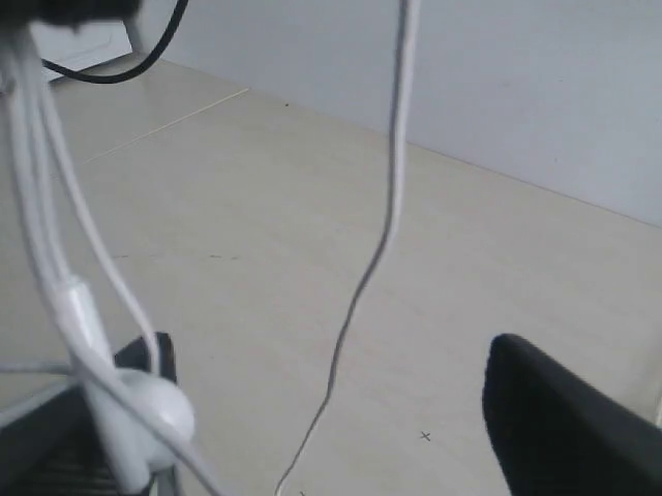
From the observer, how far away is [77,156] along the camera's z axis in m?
0.863

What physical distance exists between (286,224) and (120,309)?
0.223 m

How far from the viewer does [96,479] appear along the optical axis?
0.083 m

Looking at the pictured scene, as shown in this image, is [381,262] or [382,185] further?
[382,185]

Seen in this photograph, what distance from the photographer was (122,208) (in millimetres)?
731

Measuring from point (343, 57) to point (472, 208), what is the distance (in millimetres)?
330

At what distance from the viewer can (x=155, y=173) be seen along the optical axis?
80.3 centimetres

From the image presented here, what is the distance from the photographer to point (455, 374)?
1.534 ft

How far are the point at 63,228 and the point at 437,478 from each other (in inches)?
22.52

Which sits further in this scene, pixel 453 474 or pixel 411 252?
pixel 411 252

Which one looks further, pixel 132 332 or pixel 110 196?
pixel 110 196

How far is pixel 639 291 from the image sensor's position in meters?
0.526

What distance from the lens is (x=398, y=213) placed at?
66.7cm

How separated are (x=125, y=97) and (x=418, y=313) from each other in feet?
2.654

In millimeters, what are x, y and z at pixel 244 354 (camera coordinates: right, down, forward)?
(-84, 126, 505)

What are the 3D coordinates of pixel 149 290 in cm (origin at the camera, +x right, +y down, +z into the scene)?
(-20.8, 7.3, 59.1)

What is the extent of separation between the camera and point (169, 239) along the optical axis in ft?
2.184

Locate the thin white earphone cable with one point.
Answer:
(398, 124)
